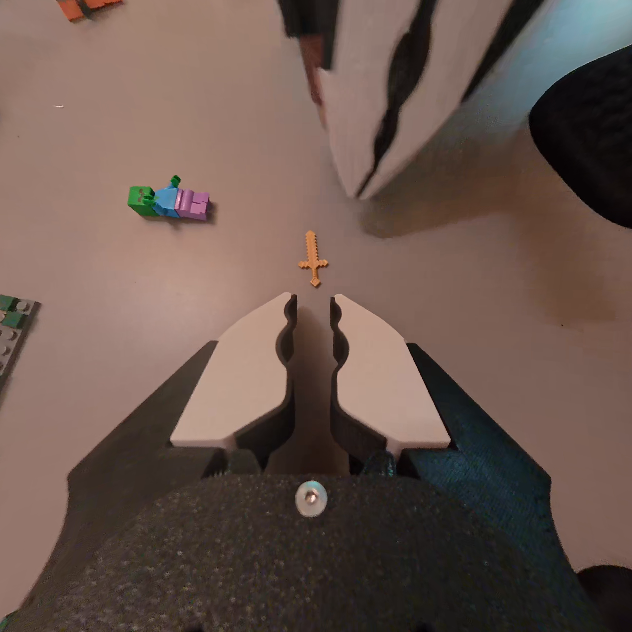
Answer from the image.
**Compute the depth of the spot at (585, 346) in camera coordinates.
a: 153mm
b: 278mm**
a

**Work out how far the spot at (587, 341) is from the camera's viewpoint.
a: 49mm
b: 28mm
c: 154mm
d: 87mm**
c

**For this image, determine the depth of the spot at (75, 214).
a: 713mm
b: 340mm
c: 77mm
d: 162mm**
d

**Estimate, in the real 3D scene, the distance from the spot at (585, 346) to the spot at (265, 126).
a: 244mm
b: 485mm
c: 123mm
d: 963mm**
a

